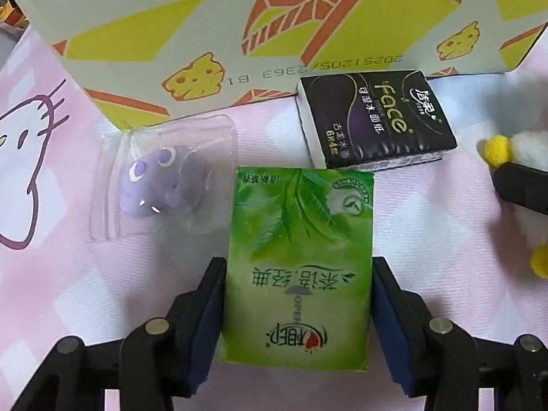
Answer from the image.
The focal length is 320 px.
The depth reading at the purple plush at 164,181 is 4.9 inches.
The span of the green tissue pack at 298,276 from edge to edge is 1.9 inches.
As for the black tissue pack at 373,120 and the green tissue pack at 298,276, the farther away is the black tissue pack.
